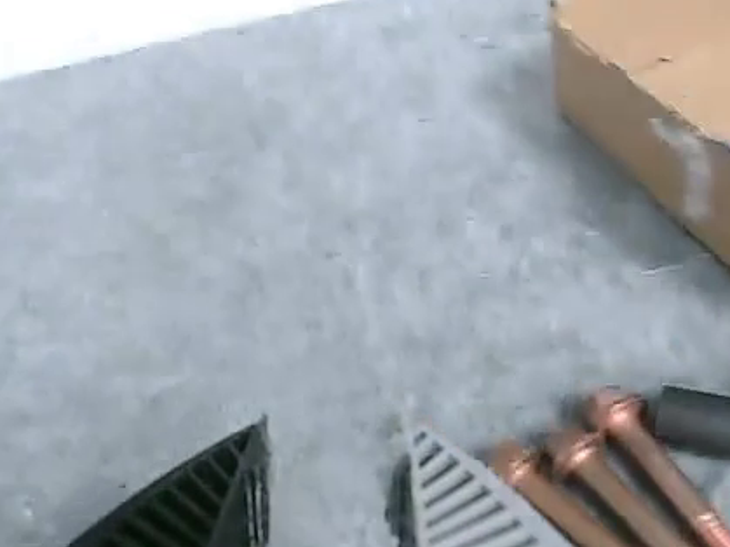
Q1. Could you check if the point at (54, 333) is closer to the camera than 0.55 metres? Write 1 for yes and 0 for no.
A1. 1

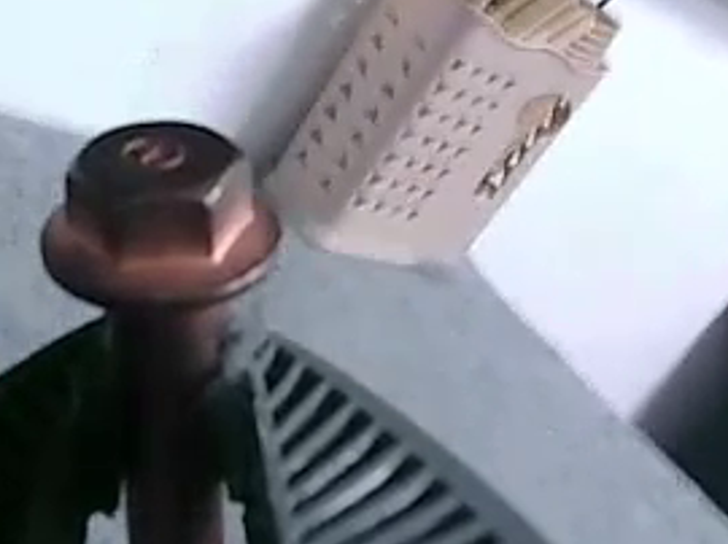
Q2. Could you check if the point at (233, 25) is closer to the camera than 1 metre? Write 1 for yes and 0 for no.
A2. 1

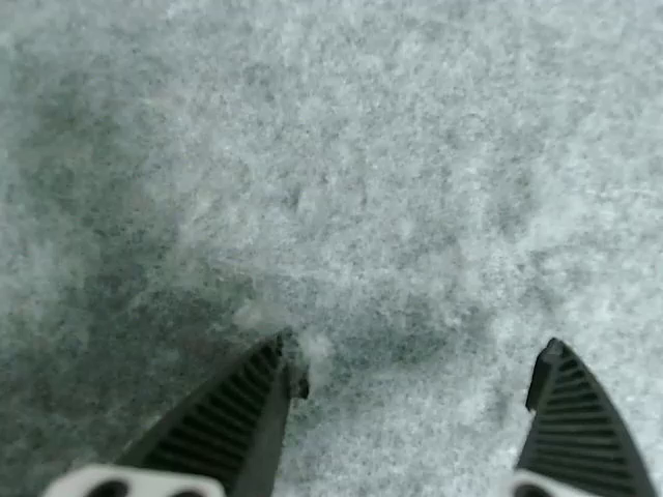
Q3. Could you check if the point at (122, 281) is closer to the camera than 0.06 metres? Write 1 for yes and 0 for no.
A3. 0

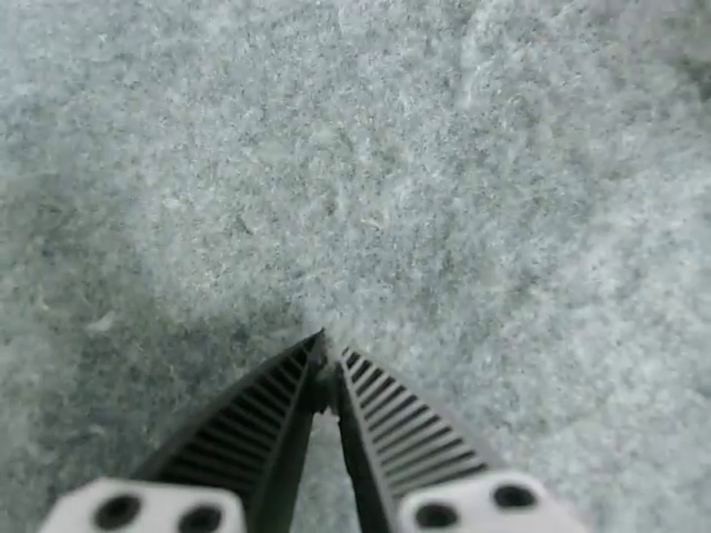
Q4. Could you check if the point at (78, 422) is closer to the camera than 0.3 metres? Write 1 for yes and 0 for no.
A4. 1

